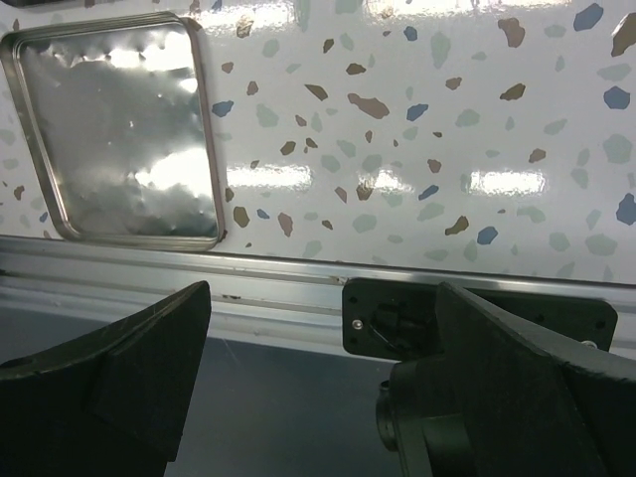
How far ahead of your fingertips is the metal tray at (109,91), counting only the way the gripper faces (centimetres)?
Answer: 22.3 cm
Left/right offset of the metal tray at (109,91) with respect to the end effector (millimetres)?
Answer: Left by 180 mm
